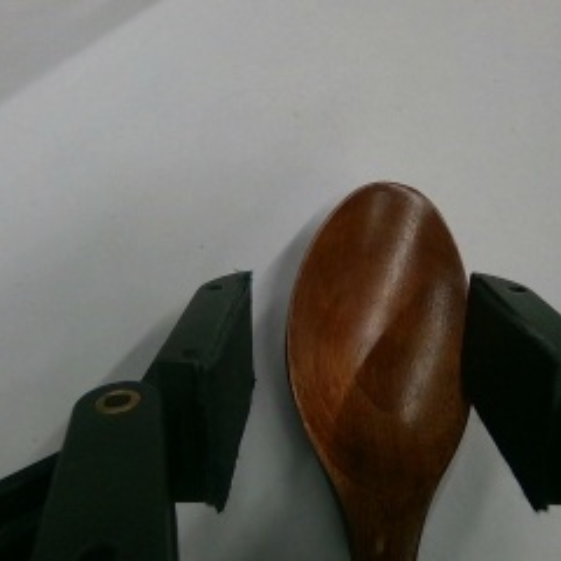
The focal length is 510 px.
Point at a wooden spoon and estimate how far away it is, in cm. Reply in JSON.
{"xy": [379, 298], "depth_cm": 9.6}
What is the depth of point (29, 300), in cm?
10.9
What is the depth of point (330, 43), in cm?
16.4
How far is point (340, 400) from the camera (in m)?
0.09
